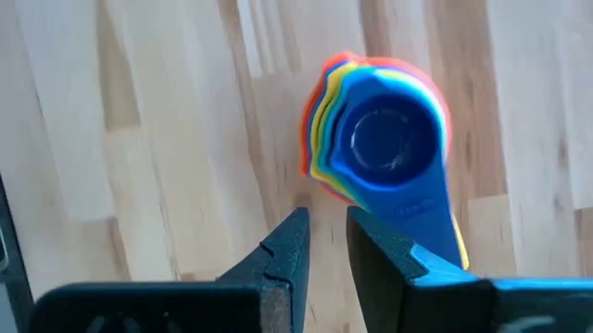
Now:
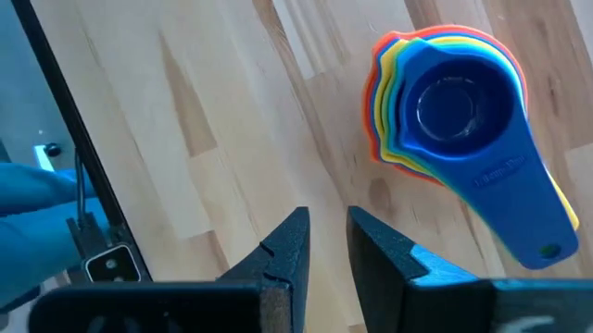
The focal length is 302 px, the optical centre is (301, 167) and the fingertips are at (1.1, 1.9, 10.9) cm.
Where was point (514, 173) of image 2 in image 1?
[426, 211]
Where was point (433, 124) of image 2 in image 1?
[364, 151]
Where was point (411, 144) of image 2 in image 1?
[341, 166]
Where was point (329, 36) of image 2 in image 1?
[284, 41]
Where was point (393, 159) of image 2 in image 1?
[321, 177]
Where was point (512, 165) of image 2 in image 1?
[426, 204]
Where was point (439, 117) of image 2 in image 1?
[371, 146]
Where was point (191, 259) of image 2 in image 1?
[81, 246]
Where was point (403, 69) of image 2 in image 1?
[347, 92]
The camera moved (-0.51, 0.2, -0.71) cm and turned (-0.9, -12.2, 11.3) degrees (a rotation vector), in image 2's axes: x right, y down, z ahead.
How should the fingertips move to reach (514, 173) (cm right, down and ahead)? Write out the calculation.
Match in image 1: (426, 211)
Lens distortion: small
Corrected for the turn = (426, 211) rotated by (0.9, 12.2, -11.3) degrees = (516, 176)
Disparity in y = 176 - 173 = 3 px, too small to triangulate
Estimated depth ≈ 15.0 cm
Right of the camera = (x - centre x) * depth / focal length = (514 - 301) * 15.0 / 302 = 10.6 cm
Down from the camera = (y - centre y) * depth / focal length = (173 - 167) * 15.0 / 302 = 0.3 cm
From the fingertips = (right, down, depth) - fingertips = (10.6, 0.3, 15.0) - (1.1, 1.9, 10.9) = (9.5, -1.6, 4.1) cm
Between the fingers? no
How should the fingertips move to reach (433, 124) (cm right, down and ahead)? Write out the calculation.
Match in image 1: (364, 151)
Lens distortion: small
Corrected for the turn = (364, 151) rotated by (0.9, 12.2, -11.3) degrees = (430, 125)
Disparity in x = 430 - 433 = -3 px, too small to triangulate
Estimated depth ≈ 16.4 cm
Right of the camera = (x - centre x) * depth / focal length = (433 - 301) * 16.4 / 302 = 7.2 cm
Down from the camera = (y - centre y) * depth / focal length = (124 - 167) * 16.4 / 302 = -2.3 cm
From the fingertips = (right, down, depth) - fingertips = (7.2, -2.3, 16.4) - (1.1, 1.9, 10.9) = (6.1, -4.2, 5.5) cm
Between the fingers? no
